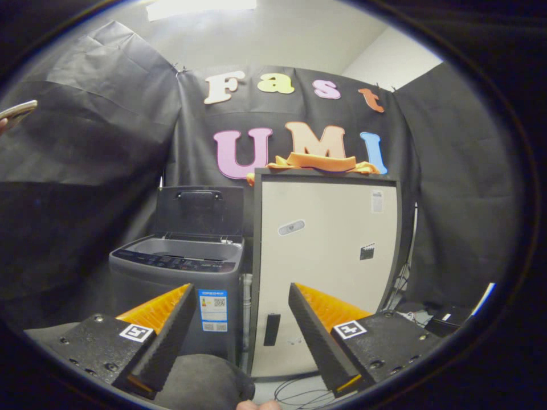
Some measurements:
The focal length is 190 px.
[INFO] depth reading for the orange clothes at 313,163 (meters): 0.360
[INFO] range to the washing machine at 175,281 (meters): 0.332
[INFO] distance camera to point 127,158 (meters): 0.520
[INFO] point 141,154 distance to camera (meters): 0.595
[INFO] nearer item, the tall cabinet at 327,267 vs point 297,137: tall cabinet at 327,267
